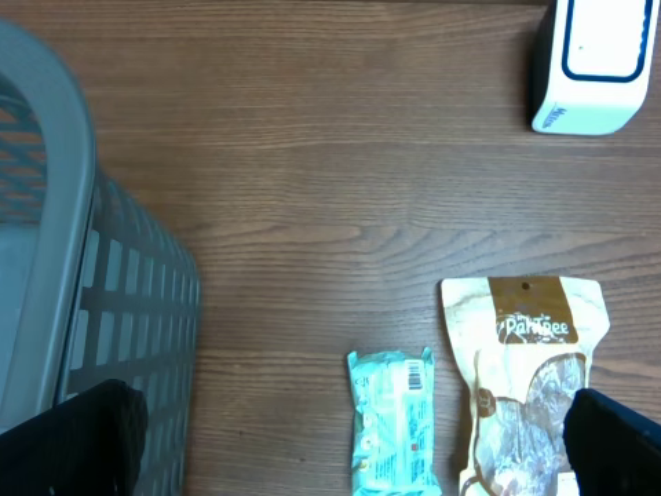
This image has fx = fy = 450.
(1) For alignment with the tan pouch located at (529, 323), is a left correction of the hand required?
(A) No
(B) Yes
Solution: A
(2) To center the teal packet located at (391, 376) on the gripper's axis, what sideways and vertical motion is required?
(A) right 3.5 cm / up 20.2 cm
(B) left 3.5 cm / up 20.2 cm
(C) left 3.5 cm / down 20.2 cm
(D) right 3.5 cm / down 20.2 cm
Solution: D
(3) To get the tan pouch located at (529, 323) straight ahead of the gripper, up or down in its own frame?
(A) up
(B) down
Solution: B
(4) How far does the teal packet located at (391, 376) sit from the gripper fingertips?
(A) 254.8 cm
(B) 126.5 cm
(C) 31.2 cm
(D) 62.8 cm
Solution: C
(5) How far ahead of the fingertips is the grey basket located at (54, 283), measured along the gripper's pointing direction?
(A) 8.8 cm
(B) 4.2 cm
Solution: B
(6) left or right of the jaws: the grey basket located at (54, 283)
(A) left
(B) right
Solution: A
